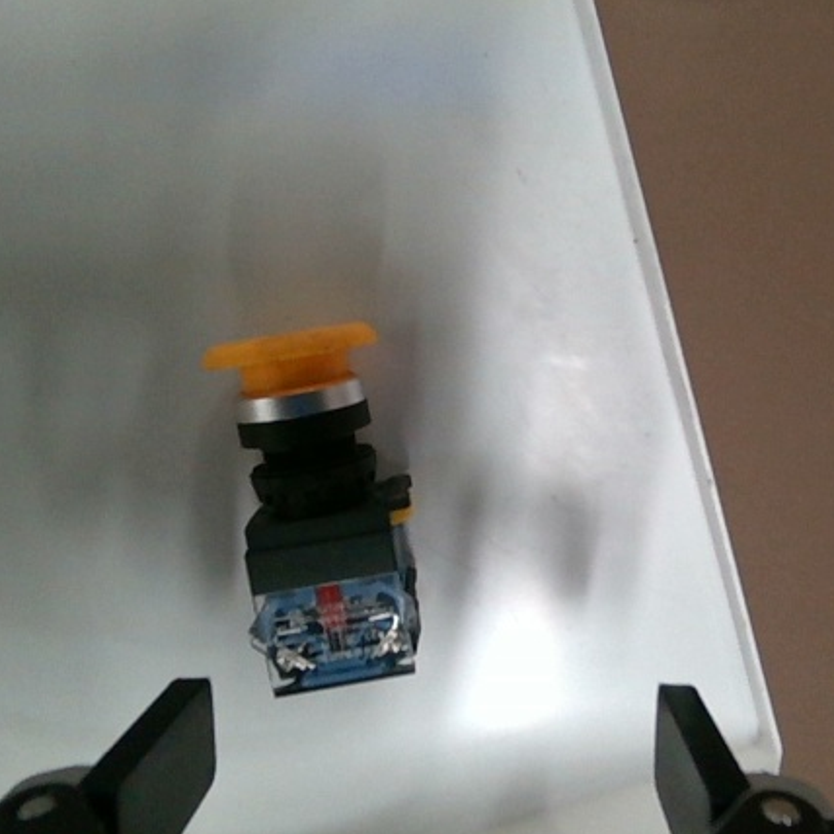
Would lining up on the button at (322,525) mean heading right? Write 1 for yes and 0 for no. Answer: 0
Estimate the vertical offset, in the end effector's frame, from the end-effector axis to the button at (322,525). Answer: The gripper should go 36 millimeters up.
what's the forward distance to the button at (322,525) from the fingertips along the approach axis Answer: It's 13 millimeters.
